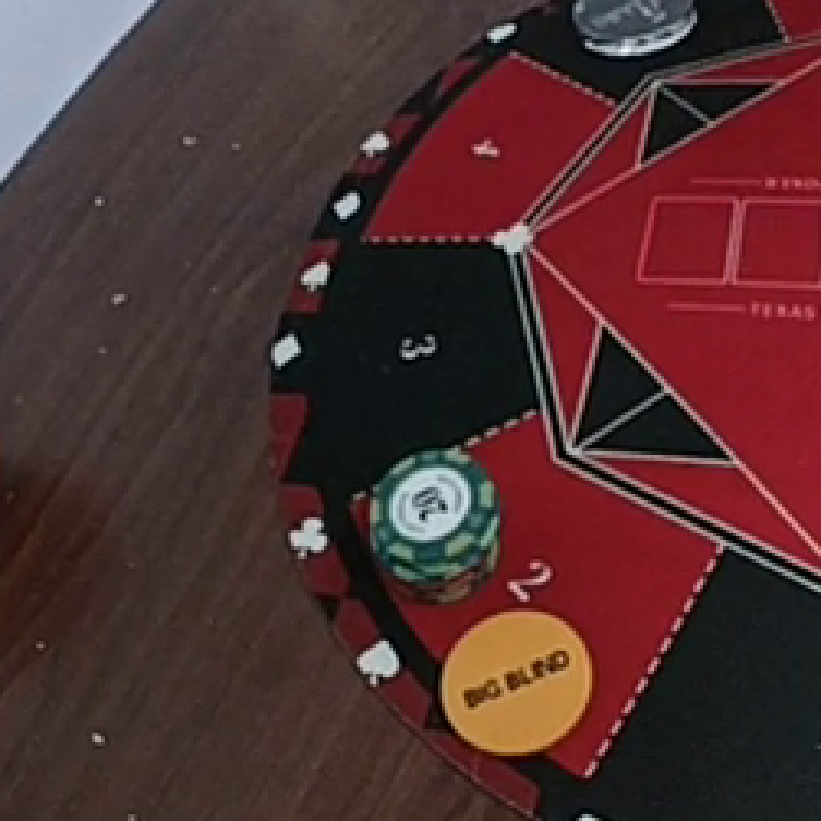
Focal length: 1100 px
What gripper opening do I need for the orange disc? Answer in centimeters. Roughly is fine. Answer in JSON.
Answer:
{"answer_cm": 5}
